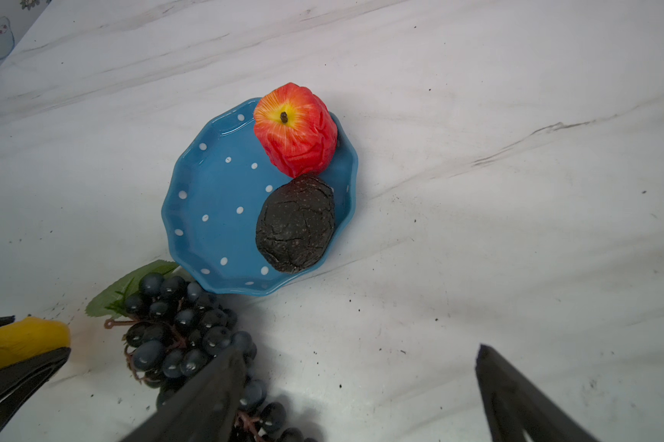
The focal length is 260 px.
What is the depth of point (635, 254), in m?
0.208
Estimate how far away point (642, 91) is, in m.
0.251
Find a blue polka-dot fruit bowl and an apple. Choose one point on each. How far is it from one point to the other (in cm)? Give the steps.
Blue polka-dot fruit bowl: pixel (225, 177), depth ≈ 27.2 cm
Apple: pixel (294, 125), depth ≈ 20.0 cm
Gap across the image ≈ 9.5 cm
Depth gap = 27.2 - 20.0 = 7.2 cm
Total distance = √(gap across the image² + depth gap²) = √(9.5² + 7.2²) = 11.9 cm
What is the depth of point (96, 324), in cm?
25.3
